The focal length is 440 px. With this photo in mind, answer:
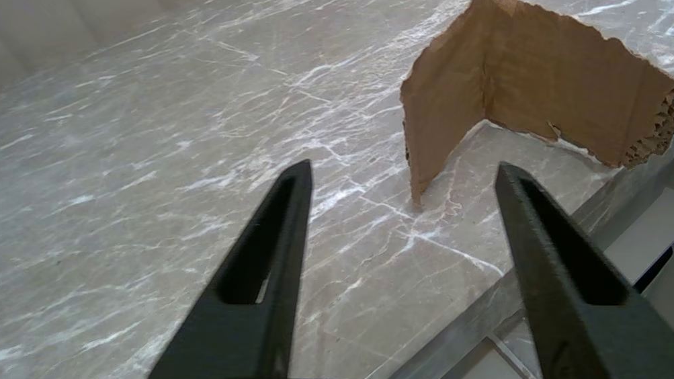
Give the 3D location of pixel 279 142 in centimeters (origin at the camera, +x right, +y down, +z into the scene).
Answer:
(-3.6, -3.0, 27.7)

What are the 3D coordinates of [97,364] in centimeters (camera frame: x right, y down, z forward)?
(-10.0, 7.3, 18.7)

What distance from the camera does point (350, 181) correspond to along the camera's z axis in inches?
9.10

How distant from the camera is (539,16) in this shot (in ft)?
0.539

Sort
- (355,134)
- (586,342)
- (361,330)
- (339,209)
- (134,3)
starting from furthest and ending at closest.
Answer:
(134,3), (355,134), (339,209), (361,330), (586,342)

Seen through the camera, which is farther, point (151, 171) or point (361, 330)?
point (151, 171)

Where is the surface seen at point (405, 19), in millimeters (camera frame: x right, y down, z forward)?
(59, -145, 370)

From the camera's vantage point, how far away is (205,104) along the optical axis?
13.38 inches

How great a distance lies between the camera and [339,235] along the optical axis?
204mm

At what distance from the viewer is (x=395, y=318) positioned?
16.5cm

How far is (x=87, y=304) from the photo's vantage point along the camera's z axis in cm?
21.5

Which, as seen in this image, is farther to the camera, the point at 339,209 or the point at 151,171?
the point at 151,171

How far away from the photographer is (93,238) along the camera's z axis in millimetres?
252

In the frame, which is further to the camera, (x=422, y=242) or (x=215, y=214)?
(x=215, y=214)

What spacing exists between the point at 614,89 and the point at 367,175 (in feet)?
0.392

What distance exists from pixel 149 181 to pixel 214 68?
0.471 feet

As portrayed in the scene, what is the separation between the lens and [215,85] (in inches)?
14.21

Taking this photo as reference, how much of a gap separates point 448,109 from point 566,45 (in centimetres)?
5.3

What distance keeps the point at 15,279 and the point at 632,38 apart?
0.385 metres

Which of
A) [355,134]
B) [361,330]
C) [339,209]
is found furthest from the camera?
[355,134]

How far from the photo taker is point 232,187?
255 millimetres

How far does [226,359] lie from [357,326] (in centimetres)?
10.6

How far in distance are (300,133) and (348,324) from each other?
0.468ft
